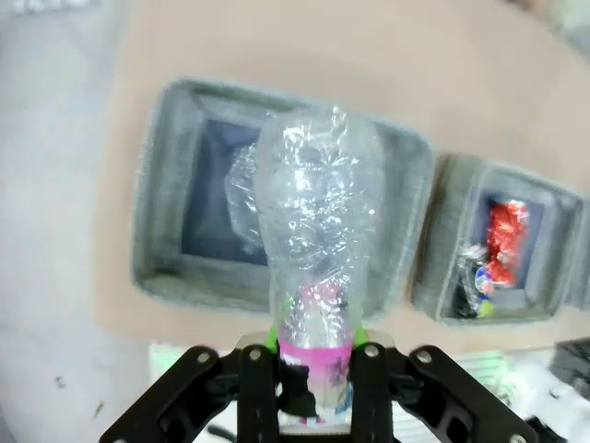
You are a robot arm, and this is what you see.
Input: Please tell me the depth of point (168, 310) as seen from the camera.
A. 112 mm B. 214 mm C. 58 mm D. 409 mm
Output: D.
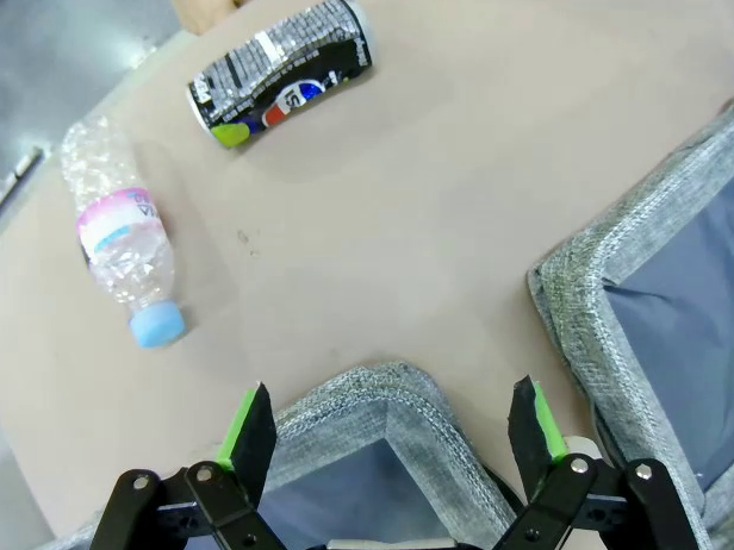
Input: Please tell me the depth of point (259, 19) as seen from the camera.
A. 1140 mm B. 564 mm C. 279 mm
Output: C.
